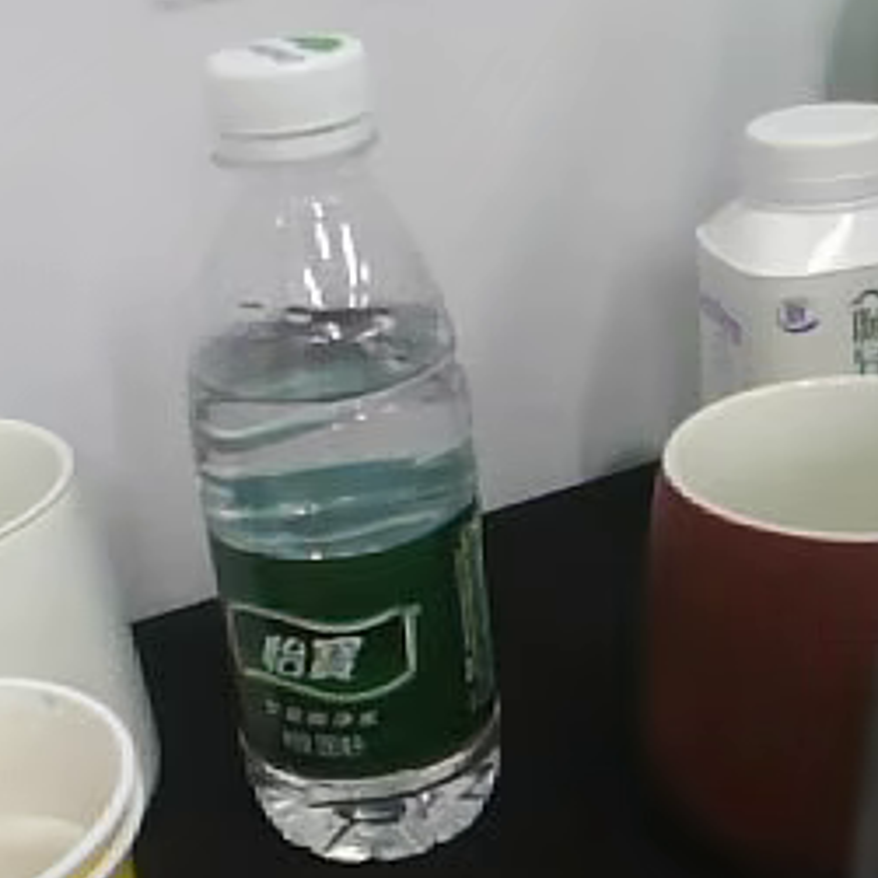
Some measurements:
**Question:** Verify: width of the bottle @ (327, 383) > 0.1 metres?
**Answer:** No

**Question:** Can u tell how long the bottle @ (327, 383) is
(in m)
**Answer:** 0.168 metres

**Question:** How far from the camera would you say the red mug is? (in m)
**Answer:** 0.372 metres

